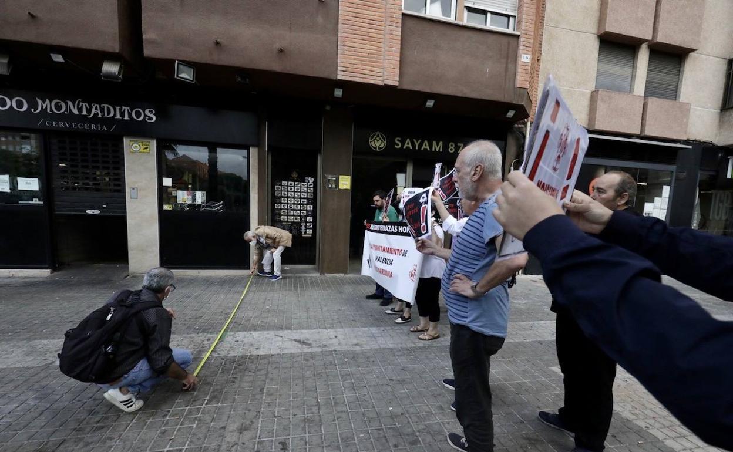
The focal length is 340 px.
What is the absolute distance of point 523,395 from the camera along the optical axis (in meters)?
3.35

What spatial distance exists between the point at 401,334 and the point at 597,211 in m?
3.54

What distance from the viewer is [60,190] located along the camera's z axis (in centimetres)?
748

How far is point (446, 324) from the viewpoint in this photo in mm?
5348

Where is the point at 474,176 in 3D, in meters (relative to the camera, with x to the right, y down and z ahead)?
(0.65, -0.30, 2.08)

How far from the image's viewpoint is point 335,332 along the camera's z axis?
4.76 meters

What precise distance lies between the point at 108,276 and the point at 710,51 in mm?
17322

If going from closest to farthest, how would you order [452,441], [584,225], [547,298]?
[584,225] → [452,441] → [547,298]

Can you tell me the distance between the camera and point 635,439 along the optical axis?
2.79 m

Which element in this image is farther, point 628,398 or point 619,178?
point 628,398

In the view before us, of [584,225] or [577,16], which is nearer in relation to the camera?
[584,225]

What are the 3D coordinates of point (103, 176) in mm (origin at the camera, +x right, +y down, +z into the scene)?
(-5838, -1100, 7594)

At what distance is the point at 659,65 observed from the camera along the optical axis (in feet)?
32.5

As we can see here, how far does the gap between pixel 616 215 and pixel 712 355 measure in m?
1.21

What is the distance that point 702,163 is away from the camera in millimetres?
10305

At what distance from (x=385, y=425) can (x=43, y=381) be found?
3361mm

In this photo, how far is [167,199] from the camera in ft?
25.6

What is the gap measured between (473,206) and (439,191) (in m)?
2.10

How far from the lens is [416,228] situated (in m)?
4.00

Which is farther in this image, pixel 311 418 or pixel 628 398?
pixel 628 398

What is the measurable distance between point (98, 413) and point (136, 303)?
1038 millimetres

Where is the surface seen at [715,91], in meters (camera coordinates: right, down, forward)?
(10.54, -4.05, 10.34)

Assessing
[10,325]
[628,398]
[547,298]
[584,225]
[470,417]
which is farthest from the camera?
[547,298]
